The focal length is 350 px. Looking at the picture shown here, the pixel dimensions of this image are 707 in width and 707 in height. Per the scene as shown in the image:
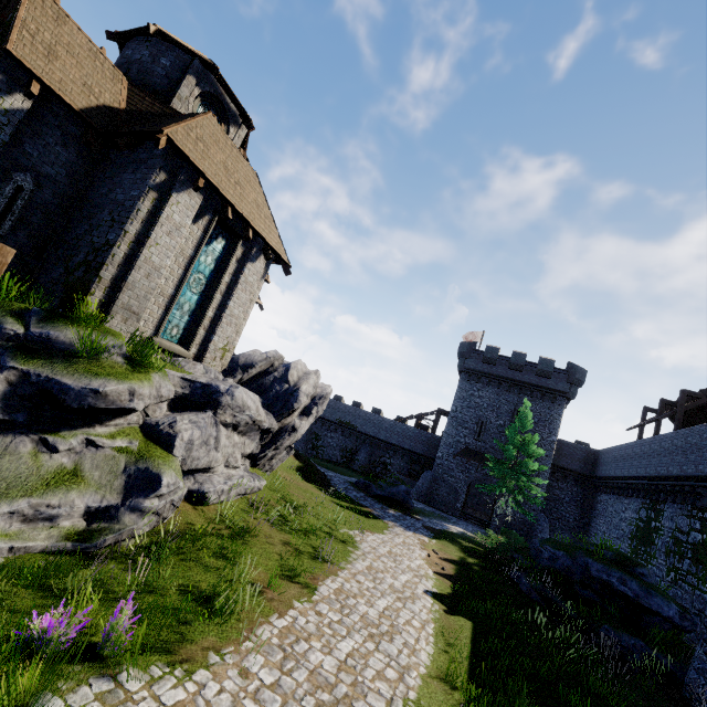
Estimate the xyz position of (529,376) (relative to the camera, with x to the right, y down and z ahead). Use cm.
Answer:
(1732, 223, 3475)

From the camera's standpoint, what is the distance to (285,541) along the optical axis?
10914 millimetres

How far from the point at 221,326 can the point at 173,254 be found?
3.29 m

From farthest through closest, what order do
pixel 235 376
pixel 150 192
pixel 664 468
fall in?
1. pixel 664 468
2. pixel 235 376
3. pixel 150 192

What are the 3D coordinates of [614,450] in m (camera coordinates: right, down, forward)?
(21.16, 7.83, 28.62)

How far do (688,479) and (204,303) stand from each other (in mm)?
23558

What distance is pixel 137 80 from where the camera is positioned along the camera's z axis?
1380cm

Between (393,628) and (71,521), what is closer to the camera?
(71,521)

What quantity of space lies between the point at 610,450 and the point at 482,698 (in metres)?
29.7

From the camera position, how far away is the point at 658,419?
72.7 feet

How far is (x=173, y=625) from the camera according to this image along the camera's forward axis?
5965mm

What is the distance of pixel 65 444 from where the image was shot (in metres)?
7.32

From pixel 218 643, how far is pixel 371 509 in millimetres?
16515

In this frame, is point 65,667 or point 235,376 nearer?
point 65,667

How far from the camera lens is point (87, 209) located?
1100 cm

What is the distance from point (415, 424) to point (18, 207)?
124 ft

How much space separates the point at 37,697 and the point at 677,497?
25500mm

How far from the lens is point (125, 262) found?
404 inches

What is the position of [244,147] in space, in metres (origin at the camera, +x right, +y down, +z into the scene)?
(-5.76, -10.90, 18.70)

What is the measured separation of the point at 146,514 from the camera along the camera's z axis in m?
7.85

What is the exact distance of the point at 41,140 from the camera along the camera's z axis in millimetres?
10289

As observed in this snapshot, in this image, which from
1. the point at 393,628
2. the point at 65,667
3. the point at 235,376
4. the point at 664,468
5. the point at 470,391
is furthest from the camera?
the point at 470,391
